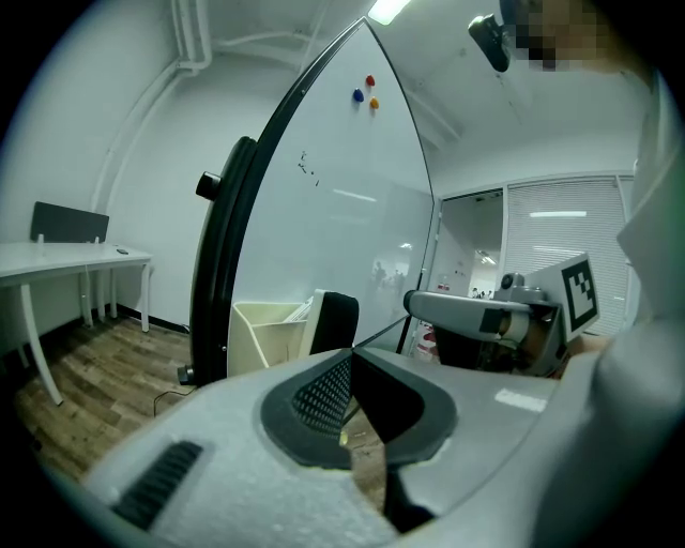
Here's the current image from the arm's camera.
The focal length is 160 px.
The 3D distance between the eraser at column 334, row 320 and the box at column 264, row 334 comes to 3 in.
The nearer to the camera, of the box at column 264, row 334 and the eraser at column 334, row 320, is the box.
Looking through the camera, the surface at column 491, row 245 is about 79 in away.
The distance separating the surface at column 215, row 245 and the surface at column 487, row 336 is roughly 9 in.
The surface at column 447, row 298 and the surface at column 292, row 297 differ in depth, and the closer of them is the surface at column 447, row 298.
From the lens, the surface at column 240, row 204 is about 5 in away.
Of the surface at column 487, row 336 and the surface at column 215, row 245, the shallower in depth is the surface at column 487, row 336.
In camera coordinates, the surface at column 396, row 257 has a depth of 23 in.
